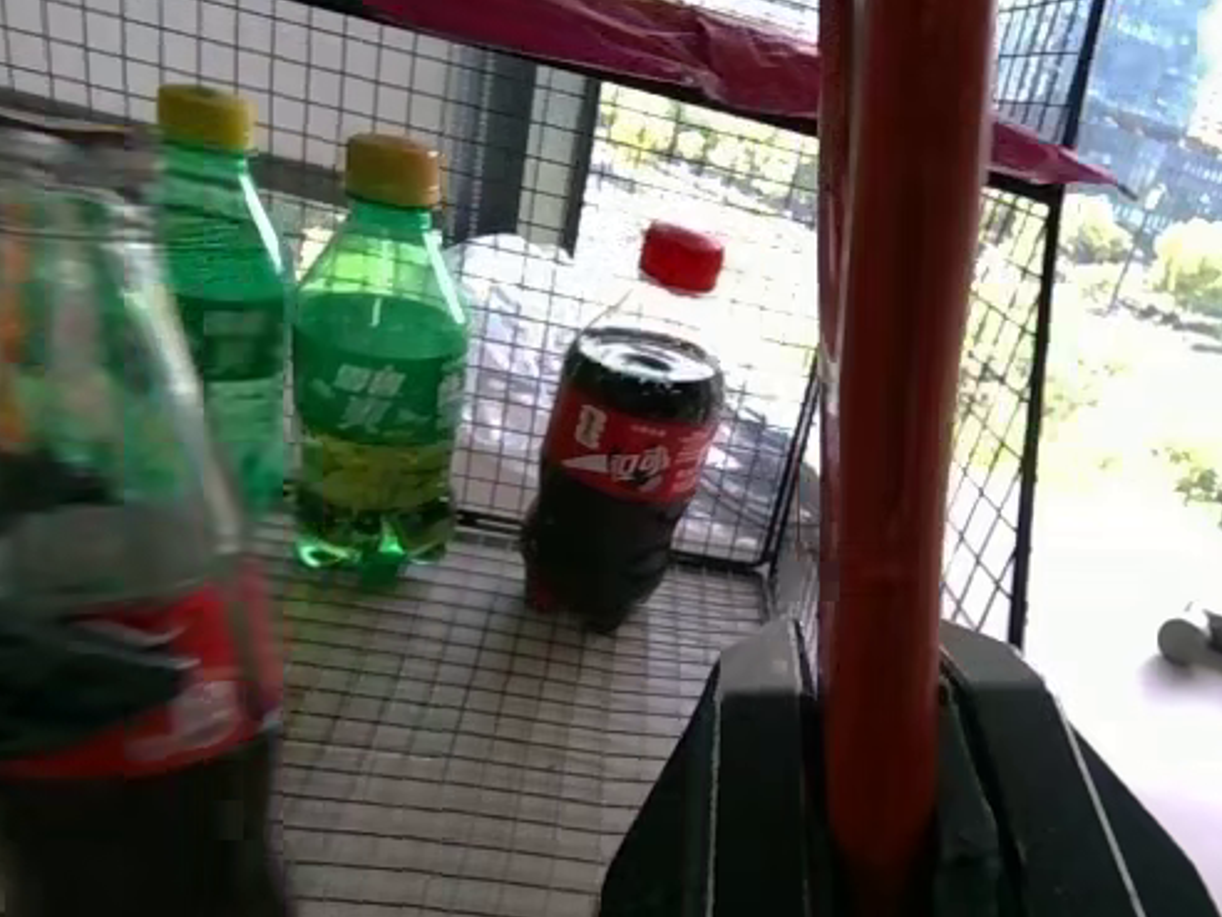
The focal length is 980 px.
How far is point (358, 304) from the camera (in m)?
0.320
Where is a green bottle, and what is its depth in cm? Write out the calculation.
Position in the image: (227, 264)
Edges: (184, 86), (280, 490)
Apparent size = √((280 − 184)² + (490 − 86)²) = 415 px
Real size ≈ 13.7 cm
Distance from the camera = focal length × real size / apparent size = 980 × 13.7 / 415 = 32.4 cm
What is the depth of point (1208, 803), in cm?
42.3
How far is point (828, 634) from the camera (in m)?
0.063
